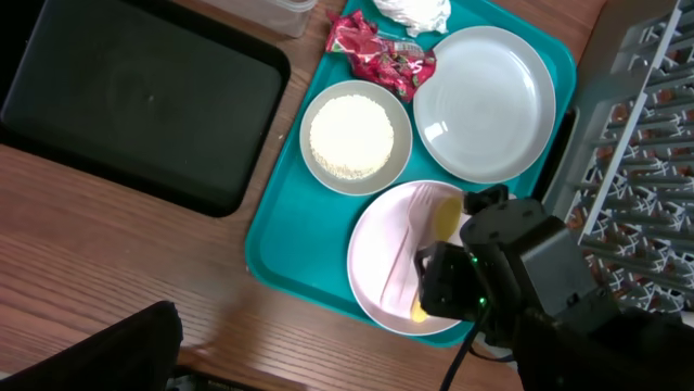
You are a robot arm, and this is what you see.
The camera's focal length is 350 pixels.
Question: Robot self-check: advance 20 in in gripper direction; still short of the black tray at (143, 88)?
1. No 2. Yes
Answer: 1

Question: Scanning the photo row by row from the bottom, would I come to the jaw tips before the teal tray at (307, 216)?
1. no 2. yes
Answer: 2

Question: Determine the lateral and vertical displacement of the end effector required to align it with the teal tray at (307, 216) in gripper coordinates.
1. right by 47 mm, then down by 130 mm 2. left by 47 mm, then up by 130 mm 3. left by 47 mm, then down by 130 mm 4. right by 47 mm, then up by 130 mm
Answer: 3

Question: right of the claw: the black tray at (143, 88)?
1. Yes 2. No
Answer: 2

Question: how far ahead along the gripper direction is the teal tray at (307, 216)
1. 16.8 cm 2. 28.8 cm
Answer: 2

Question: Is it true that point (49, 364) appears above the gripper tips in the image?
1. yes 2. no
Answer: 2

